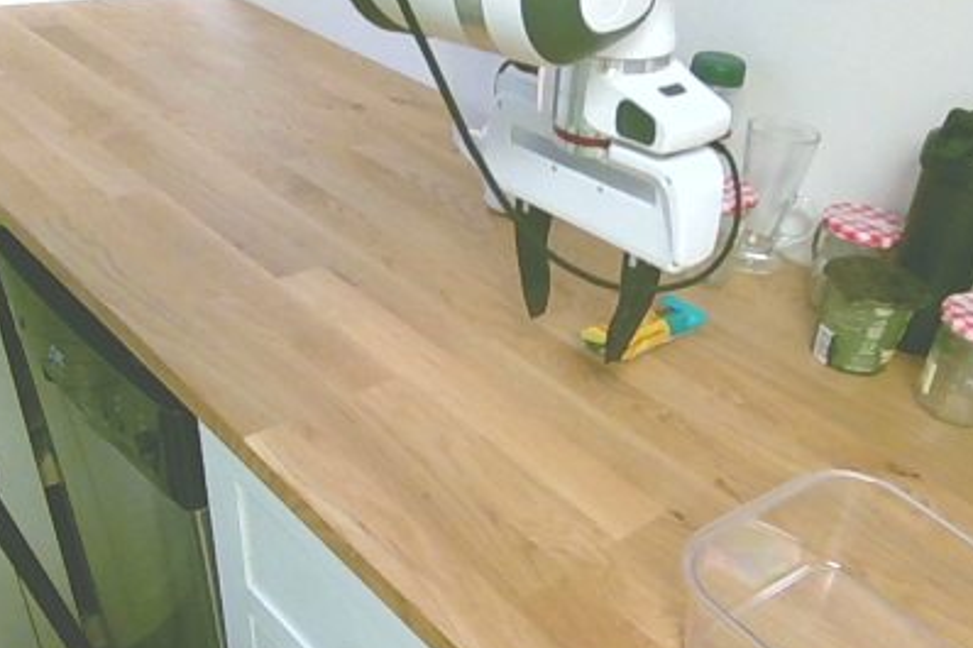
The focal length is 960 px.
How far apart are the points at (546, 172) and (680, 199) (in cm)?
12.5
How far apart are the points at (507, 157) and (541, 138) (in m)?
0.039
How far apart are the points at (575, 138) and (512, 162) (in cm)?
8.4
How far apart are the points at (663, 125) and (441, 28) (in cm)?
14.0
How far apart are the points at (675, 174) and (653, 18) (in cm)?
9.3
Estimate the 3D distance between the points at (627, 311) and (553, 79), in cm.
16.4
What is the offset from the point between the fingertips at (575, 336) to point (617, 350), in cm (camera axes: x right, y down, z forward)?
2.8, 1.5, -4.0
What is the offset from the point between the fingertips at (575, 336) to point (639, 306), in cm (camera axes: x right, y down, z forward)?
4.2, -1.4, -6.1
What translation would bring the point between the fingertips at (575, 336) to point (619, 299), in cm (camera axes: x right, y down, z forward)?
2.7, -1.8, -6.8
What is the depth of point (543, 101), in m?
0.614
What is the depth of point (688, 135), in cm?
57.1
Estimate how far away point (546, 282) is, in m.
0.748
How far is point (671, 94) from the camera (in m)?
0.583
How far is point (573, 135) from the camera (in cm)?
62.4
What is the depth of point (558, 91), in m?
0.598
